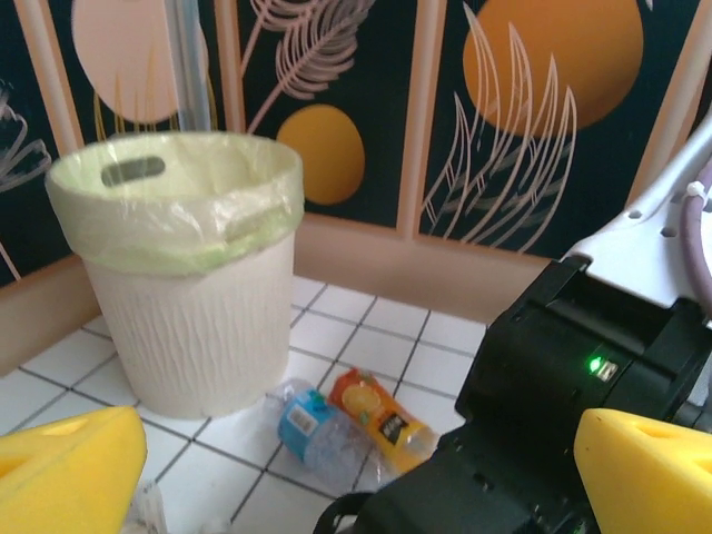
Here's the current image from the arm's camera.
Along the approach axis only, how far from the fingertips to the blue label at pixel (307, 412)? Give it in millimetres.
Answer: 293 millimetres
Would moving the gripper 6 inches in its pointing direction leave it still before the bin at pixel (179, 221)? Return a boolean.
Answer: True
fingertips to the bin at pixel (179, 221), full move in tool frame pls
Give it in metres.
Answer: Left: 0.158 metres; down: 0.063 metres; forward: 0.299 metres
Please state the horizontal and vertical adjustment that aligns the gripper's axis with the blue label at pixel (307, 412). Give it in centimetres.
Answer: Left: 5.4 centimetres; down: 28.2 centimetres
